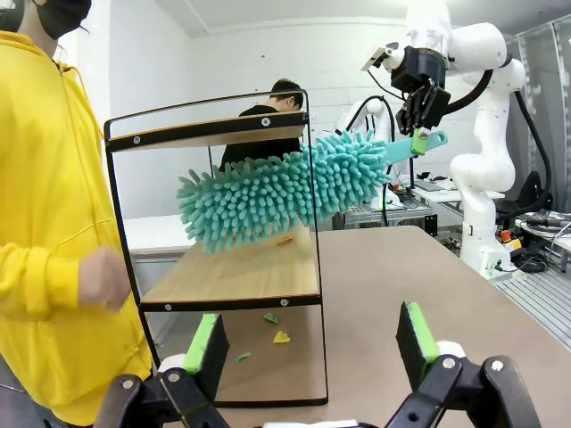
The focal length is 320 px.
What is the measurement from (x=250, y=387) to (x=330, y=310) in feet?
0.772

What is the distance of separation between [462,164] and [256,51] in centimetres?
312.6

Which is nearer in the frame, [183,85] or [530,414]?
[530,414]

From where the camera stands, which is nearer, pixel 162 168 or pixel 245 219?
pixel 245 219

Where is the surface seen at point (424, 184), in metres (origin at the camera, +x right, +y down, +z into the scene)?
(1.110, -0.390, 2.536)

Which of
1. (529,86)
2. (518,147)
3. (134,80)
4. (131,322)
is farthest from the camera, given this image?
(518,147)

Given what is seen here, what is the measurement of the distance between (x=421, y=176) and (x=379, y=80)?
1.343 metres

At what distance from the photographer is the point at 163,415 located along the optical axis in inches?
4.03

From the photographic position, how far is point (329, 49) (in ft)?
10.695

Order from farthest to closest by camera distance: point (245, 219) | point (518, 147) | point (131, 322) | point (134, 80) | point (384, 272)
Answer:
point (518, 147), point (134, 80), point (384, 272), point (131, 322), point (245, 219)

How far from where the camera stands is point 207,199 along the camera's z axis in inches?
13.86

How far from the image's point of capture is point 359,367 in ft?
1.381

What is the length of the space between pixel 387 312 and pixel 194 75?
3.570 metres

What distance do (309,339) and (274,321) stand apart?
89 mm

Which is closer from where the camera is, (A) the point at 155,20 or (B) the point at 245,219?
(B) the point at 245,219

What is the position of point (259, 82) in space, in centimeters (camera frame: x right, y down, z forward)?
(-36.9, -165.6, 333.4)

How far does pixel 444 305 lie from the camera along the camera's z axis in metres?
0.550

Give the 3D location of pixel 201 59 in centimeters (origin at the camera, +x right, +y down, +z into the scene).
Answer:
(-104.2, -196.2, 323.8)

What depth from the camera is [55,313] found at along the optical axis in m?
0.378

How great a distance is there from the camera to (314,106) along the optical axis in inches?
134.29

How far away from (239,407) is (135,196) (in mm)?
1967

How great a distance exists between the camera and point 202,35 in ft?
10.408

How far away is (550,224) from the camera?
99.3 cm
